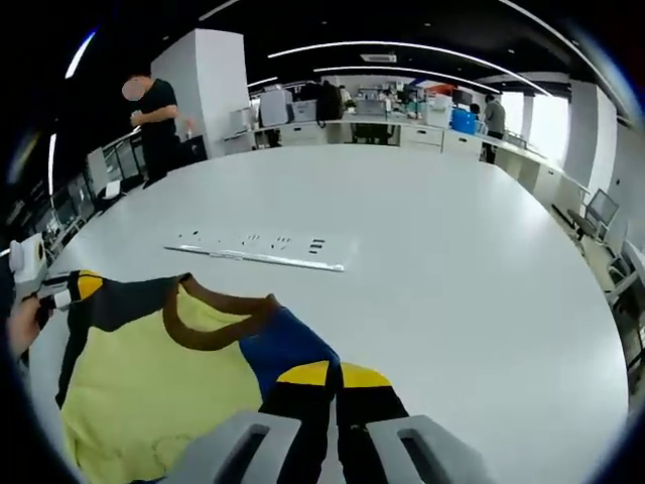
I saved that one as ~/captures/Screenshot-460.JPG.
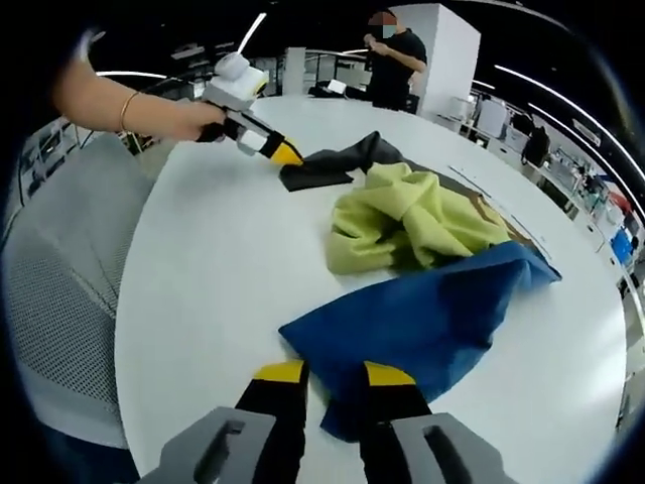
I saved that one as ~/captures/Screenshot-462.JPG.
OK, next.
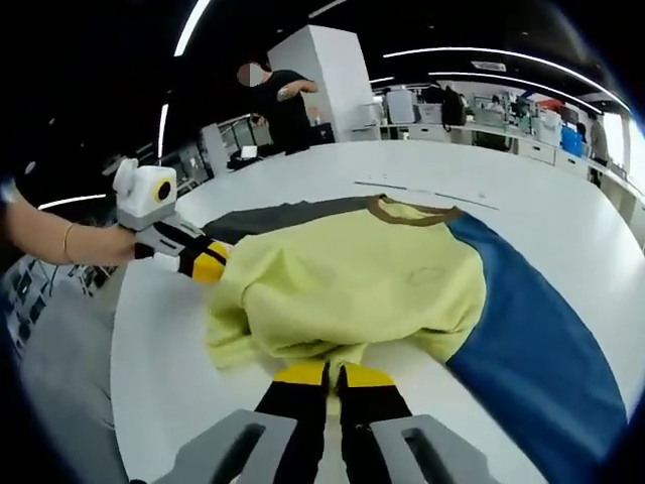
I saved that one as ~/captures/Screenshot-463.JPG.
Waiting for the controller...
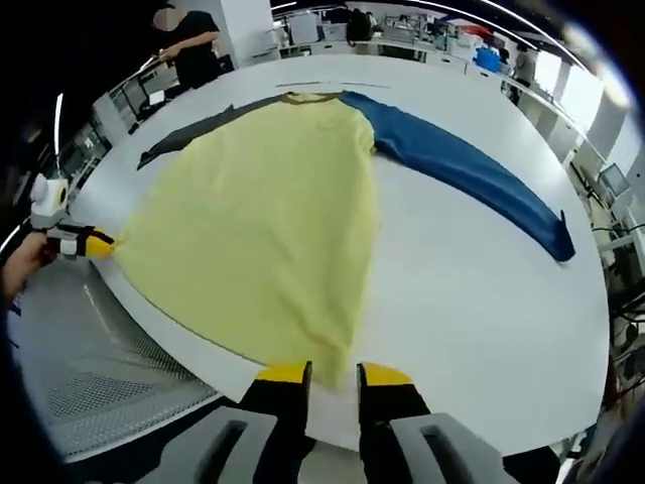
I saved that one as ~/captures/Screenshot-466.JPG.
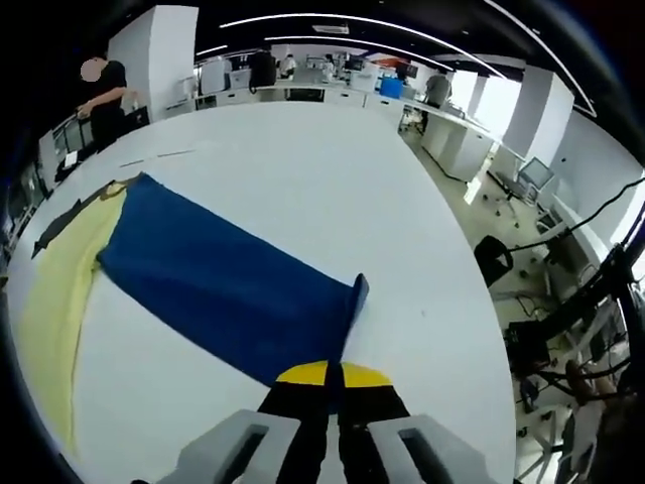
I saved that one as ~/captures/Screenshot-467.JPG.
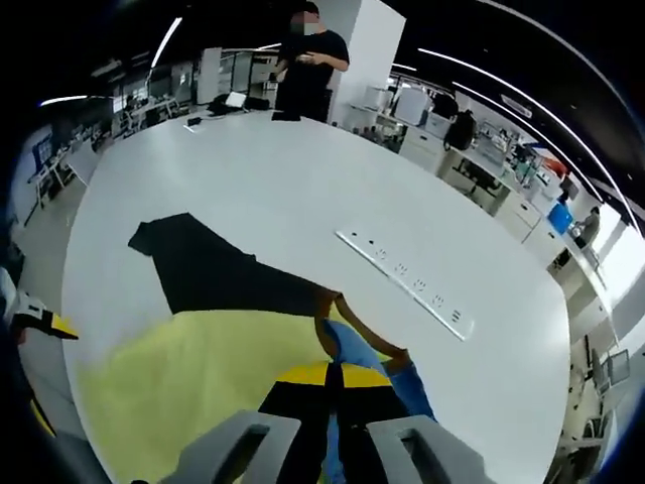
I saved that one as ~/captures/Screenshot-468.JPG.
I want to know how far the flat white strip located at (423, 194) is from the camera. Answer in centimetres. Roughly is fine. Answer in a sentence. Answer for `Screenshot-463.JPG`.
The flat white strip located at (423, 194) lies at roughly 31 cm from the camera.
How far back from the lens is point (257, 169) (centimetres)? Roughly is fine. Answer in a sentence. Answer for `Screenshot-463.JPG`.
Point (257, 169) has a depth from the camera of 92 cm.
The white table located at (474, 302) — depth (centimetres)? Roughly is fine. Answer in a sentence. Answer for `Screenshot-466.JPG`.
The depth of the white table located at (474, 302) is 14 cm.
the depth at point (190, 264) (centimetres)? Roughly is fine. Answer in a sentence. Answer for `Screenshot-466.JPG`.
From the lens, point (190, 264) is about 18 cm away.
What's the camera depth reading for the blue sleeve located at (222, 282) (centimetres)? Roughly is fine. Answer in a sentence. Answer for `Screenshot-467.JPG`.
The distance between the lens and the blue sleeve located at (222, 282) is 16 cm.
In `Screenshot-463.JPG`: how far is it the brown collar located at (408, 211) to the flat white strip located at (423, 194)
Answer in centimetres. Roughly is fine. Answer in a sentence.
Measured point to point, the brown collar located at (408, 211) and the flat white strip located at (423, 194) are 8 cm apart.
